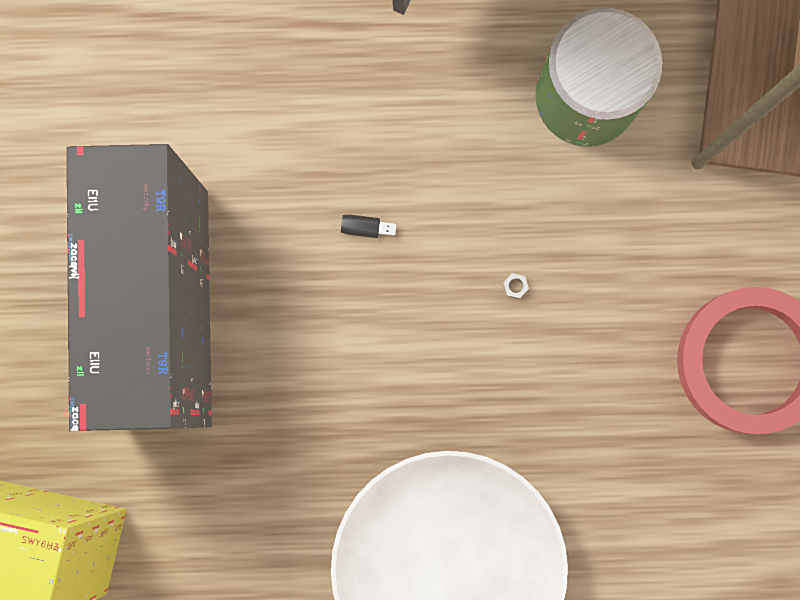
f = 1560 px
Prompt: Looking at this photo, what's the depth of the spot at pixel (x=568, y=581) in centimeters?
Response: About 109.6 cm

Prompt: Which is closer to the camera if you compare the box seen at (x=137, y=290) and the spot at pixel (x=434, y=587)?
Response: The box seen at (x=137, y=290)

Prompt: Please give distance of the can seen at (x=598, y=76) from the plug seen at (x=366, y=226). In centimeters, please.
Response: About 20.1 cm

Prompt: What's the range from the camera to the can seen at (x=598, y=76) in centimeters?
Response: About 101.2 cm

